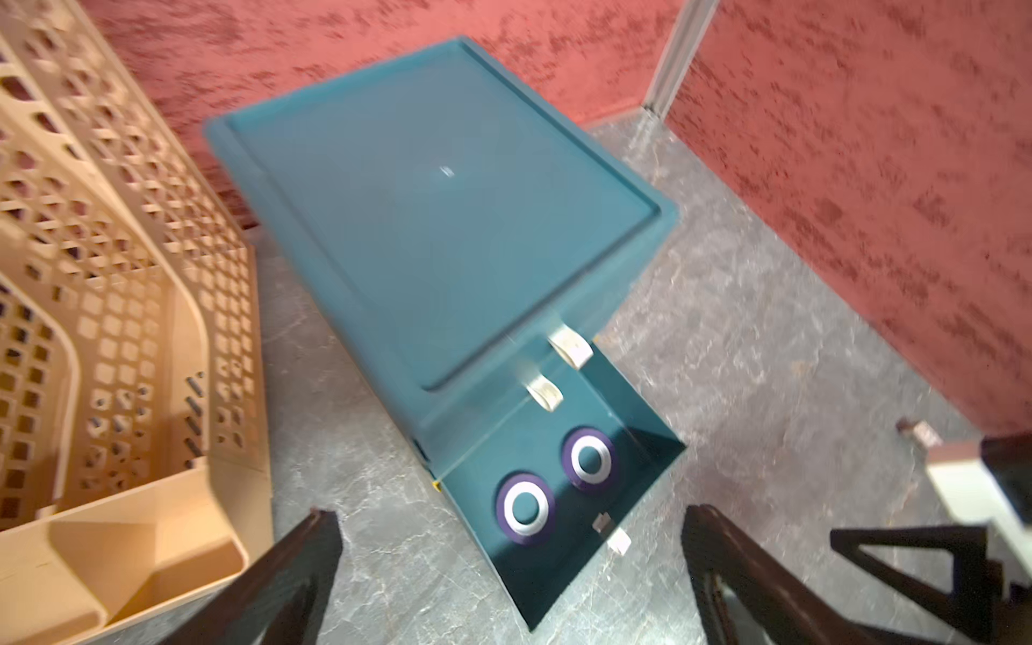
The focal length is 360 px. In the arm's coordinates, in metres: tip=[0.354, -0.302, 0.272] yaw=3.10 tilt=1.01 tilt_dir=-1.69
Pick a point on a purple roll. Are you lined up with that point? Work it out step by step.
Purple roll: pixel (524, 534)
Spot straight below the gripper: (478, 541)
Error right in the image ≈ 0.043 m
Error up in the image ≈ 0.007 m
Image right, in the arm's axes = (cos(yaw), sin(yaw)) = (cos(3.10), sin(3.10)) = (-0.999, 0.042)
Image up, in the arm's axes = (-sin(yaw), cos(yaw)) = (-0.042, -0.999)
Move = error right × image right + error up × image up = 0.043 × (-0.999, 0.042) + 0.007 × (-0.042, -0.999) = (-0.043, -0.005) m
Target = tip + move = (0.354, -0.302) + (-0.043, -0.005) = (0.311, -0.307) m
Distance to move = √((-0.043)² + (-0.005)²) = 0.043 m
Lined up (within 0.02 m)? 0.043 ≥ 0.02, so no
